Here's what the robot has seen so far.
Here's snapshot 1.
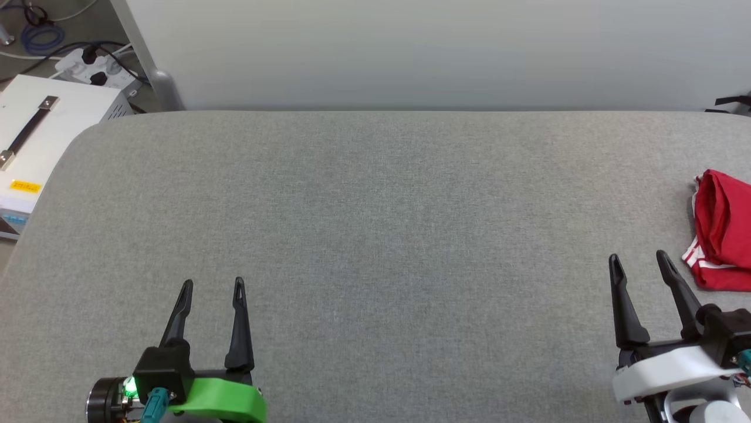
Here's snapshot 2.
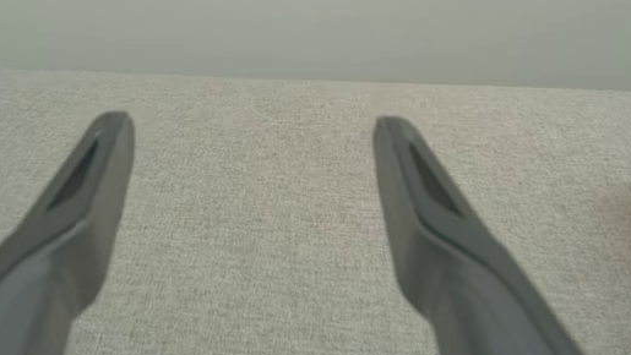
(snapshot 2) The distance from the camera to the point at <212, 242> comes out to 11.8 inches.
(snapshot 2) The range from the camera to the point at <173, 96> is 16.8 inches.
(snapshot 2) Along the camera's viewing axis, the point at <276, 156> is 14.3 inches out.
